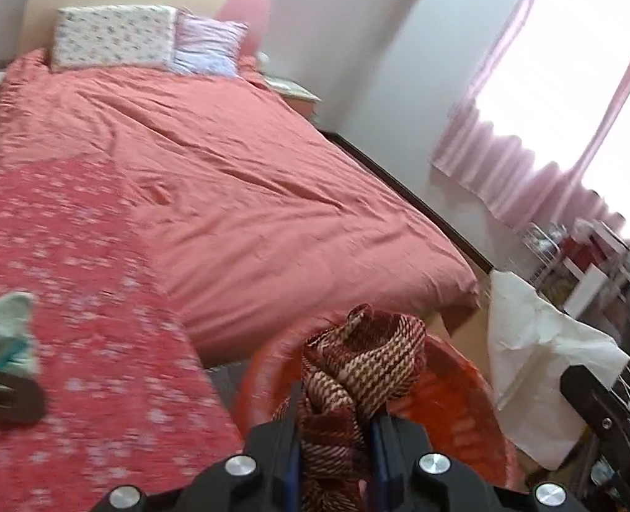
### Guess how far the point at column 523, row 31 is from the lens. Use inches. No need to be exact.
About 74 in

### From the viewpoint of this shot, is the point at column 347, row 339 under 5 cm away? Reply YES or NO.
NO

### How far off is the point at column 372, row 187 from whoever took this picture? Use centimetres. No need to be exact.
About 140 cm

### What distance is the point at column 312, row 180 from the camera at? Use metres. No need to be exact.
About 1.21 m

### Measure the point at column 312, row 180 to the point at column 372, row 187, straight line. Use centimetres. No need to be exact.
About 29 cm

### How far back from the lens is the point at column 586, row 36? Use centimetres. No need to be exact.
About 157 cm

